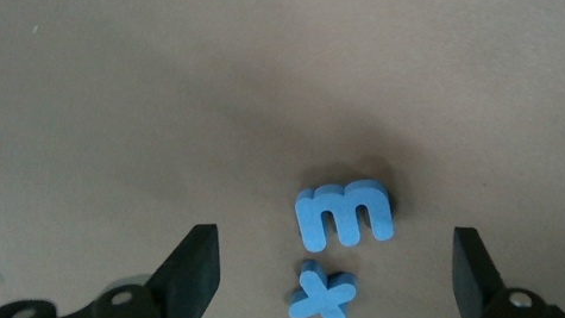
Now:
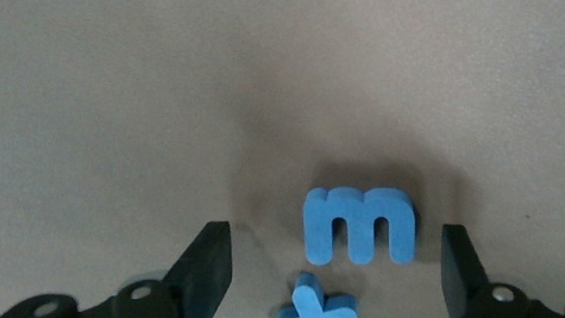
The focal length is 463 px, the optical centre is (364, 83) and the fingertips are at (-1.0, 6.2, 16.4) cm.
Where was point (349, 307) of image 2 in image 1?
[348, 283]
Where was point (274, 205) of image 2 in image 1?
[265, 199]
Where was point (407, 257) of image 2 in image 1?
[388, 234]
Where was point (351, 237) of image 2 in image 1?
[339, 225]
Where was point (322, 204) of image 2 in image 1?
[310, 202]
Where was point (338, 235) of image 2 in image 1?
[328, 225]
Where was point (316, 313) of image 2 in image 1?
[322, 292]
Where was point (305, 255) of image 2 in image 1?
[303, 245]
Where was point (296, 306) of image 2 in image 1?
[304, 289]
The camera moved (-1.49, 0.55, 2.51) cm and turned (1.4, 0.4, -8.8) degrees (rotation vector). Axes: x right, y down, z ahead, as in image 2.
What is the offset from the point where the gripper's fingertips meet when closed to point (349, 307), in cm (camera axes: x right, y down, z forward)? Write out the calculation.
Same point in image 1: (348, 283)
Lens distortion: small
Corrected for the turn = (348, 283) rotated by (-1.4, -0.4, 8.8) degrees = (313, 292)
Disparity in x = 313 - 349 = -36 px
Pixels from centre = 313 - 364 = -51 px
Depth = (focal length * move right - pixels from centre * move ahead) / disparity = (463 * (-1.49) - (-51) * 2.51) / (-36) = (-689.87 - (-128.01)) / (-36) = -561.86 / (-36) = 15.6 cm
Right of the camera = (x - centre x) * depth / focal length = (349 - 364) * 15.6 / 463 = -0.5 cm
Down from the camera = (y - centre y) * depth / focal length = (307 - 83) * 15.6 / 463 = 7.5 cm
From the fingertips = (right, down, depth) - fingertips = (-0.5, 7.5, 15.6) - (-1.0, 6.2, 16.4) = (0.5, 1.3, -0.8) cm
Between the fingers? maybe
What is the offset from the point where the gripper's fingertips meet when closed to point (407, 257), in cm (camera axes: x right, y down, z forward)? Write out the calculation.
Same point in image 1: (388, 234)
Lens distortion: small
Corrected for the turn = (388, 234) rotated by (-1.4, -0.4, 8.8) degrees = (361, 248)
Disparity in x = 361 - 407 = -46 px
Pixels from centre = 361 - 364 = -3 px
Depth = (focal length * move right - pixels from centre * move ahead) / disparity = (463 * (-1.49) - (-3) * 2.51) / (-46) = (-689.87 - (-7.53)) / (-46) = -682.34 / (-46) = 14.8 cm
Right of the camera = (x - centre x) * depth / focal length = (407 - 364) * 14.8 / 463 = 1.4 cm
Down from the camera = (y - centre y) * depth / focal length = (257 - 83) * 14.8 / 463 = 5.6 cm
From the fingertips = (right, down, depth) - fingertips = (1.4, 5.6, 14.8) - (-1.0, 6.2, 16.4) = (2.4, -0.6, -1.6) cm
Between the fingers? maybe
